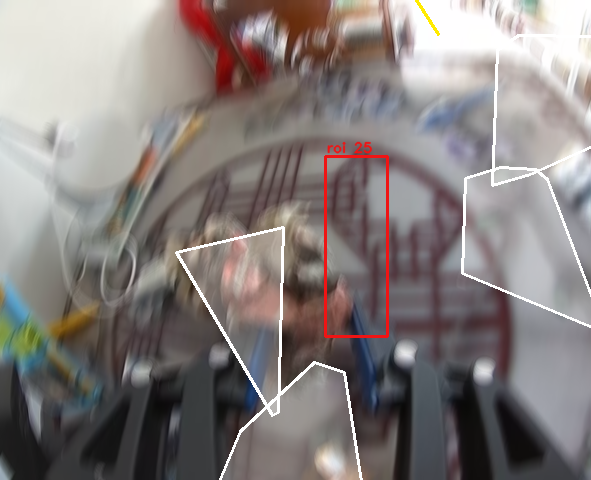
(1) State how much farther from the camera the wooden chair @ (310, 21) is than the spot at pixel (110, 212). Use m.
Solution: About 0.109 m.
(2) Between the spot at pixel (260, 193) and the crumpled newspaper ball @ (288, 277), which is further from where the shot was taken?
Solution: The spot at pixel (260, 193).
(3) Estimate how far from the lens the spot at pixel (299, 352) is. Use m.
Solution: About 0.112 m.
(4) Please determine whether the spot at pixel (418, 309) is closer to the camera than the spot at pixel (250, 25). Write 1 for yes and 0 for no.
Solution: 1
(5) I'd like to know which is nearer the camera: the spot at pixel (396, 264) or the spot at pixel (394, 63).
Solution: The spot at pixel (396, 264).
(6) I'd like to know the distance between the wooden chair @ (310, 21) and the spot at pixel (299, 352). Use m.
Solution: About 0.651 m.
